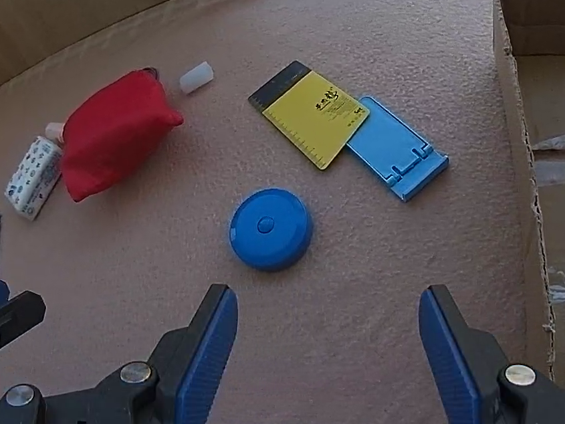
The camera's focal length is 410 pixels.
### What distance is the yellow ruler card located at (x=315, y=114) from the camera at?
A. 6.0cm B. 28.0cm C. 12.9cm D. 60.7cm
B.

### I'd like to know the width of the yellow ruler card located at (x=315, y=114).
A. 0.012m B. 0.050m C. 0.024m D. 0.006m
B.

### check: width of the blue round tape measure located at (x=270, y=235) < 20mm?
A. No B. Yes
A.

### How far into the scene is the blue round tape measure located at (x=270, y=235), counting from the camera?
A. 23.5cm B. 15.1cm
A.

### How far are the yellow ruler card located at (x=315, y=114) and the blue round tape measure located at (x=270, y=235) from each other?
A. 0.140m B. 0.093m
B.

